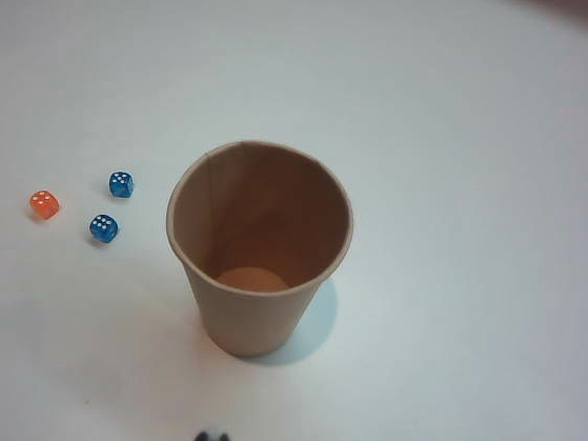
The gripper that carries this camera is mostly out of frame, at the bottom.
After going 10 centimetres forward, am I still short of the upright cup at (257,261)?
Yes
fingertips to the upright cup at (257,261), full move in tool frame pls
It's 0.5 centimetres right, 7.0 centimetres down and 17.1 centimetres forward.
